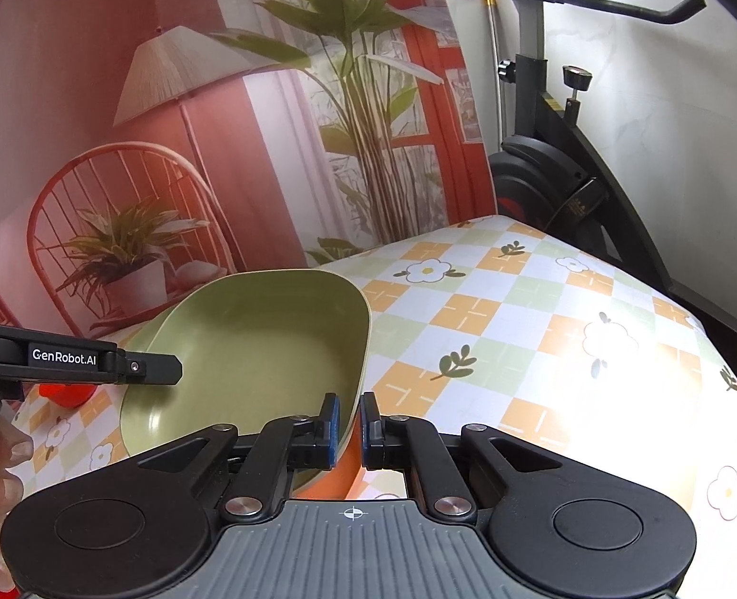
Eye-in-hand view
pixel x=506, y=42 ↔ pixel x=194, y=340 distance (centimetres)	113.6
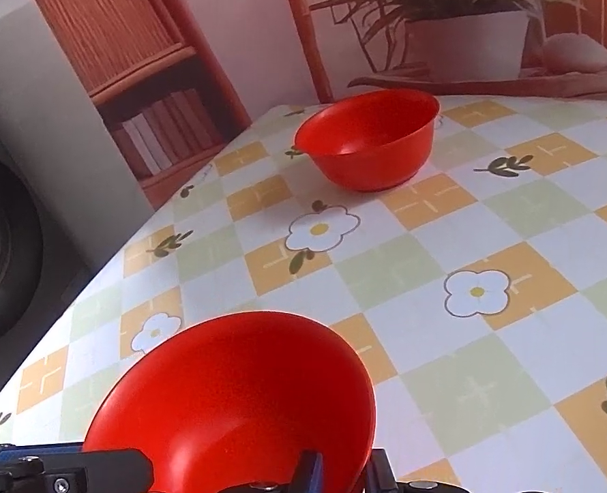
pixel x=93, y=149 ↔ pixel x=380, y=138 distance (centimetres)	99.8
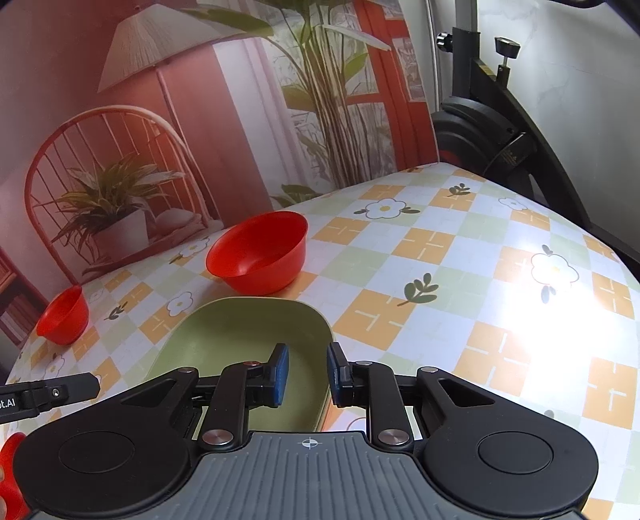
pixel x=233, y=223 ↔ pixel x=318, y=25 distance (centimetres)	45.6
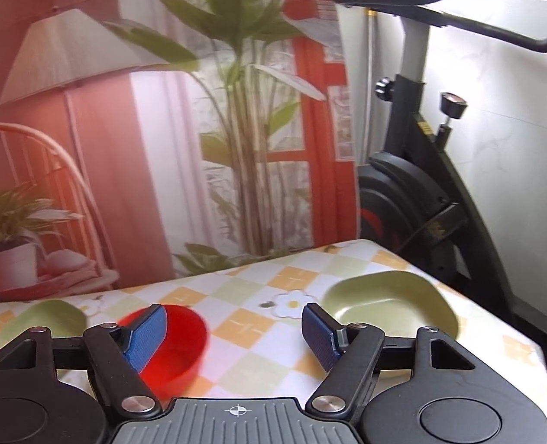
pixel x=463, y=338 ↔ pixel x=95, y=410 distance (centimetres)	38.6
